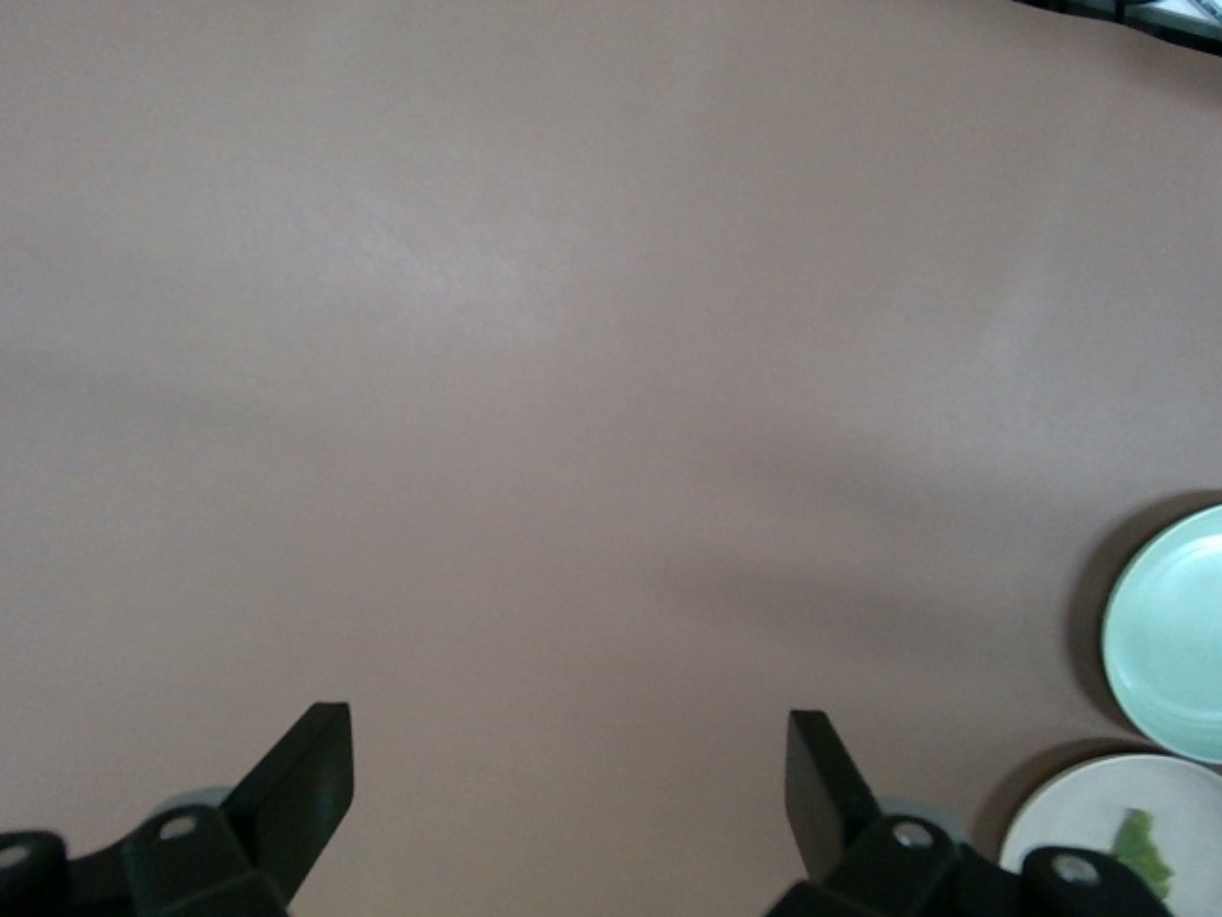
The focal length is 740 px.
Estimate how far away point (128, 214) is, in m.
0.534
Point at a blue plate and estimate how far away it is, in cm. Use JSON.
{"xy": [1165, 610], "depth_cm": 54.2}
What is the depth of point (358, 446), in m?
0.551
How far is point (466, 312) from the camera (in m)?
0.536
